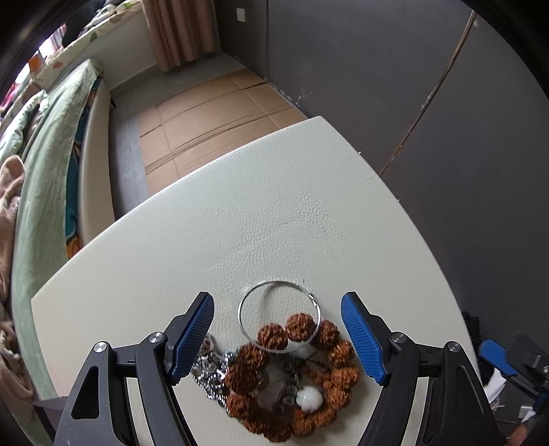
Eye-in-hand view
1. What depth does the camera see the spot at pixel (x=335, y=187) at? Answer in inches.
6.4in from the camera.
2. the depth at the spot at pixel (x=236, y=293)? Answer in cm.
Looks like 14.1cm.
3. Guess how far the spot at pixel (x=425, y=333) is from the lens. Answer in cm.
Roughly 12.4cm from the viewpoint.
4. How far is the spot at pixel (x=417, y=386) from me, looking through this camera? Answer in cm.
I'd estimate 11.1cm.
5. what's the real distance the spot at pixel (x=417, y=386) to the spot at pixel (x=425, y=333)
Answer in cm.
Close to 4.7cm.
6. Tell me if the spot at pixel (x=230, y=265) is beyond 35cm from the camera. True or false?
false
